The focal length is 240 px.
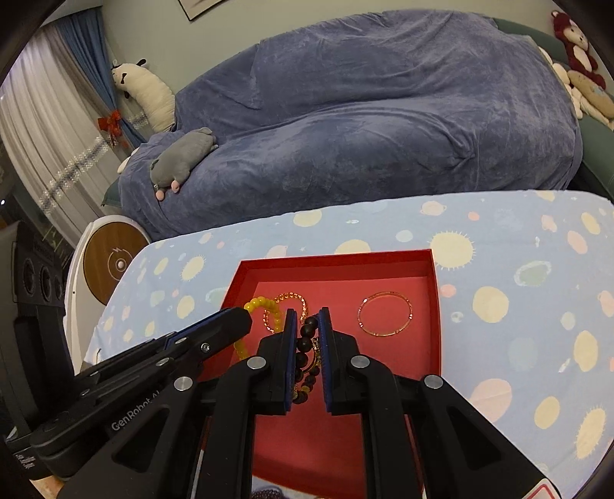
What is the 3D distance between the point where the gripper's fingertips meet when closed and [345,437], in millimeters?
144

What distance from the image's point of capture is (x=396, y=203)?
1.169ft

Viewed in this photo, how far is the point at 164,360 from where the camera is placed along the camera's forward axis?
7.9 cm

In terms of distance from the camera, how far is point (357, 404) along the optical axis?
66 millimetres

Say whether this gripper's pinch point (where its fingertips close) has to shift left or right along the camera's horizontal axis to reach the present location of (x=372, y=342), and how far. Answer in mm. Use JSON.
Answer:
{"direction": "right", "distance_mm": 66}

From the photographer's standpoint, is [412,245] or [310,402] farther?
[412,245]

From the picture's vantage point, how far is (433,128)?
0.60 meters

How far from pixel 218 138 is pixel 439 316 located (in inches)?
56.76

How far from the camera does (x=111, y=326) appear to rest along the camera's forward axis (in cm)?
42.5

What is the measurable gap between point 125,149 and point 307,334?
6.127 feet

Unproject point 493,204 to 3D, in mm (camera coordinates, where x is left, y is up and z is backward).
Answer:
(-290, 85, -282)

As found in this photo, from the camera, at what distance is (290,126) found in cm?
94.1

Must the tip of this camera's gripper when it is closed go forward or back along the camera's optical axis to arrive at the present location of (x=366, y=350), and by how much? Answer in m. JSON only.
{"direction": "forward", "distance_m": 0.100}

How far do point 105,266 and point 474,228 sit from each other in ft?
4.45

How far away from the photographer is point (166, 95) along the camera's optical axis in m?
1.20

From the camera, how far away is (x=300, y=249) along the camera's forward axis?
365mm

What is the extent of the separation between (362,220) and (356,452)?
313 millimetres

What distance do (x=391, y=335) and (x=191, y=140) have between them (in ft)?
4.20

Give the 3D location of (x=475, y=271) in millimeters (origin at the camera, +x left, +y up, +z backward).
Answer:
(-202, -16, -235)

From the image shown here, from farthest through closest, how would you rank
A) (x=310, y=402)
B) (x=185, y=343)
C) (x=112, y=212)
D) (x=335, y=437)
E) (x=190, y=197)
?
1. (x=112, y=212)
2. (x=190, y=197)
3. (x=310, y=402)
4. (x=335, y=437)
5. (x=185, y=343)

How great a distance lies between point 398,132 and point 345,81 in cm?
46.0

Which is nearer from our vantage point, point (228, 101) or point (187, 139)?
point (187, 139)

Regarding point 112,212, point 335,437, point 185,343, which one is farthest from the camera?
point 112,212

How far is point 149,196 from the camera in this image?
1.00 m

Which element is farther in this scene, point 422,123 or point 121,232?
point 121,232

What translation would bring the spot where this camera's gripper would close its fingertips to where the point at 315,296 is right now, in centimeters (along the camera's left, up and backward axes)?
(-0.8, -1.1, -16.6)

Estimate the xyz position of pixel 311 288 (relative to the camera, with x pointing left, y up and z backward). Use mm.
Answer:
(-4, -38, -305)
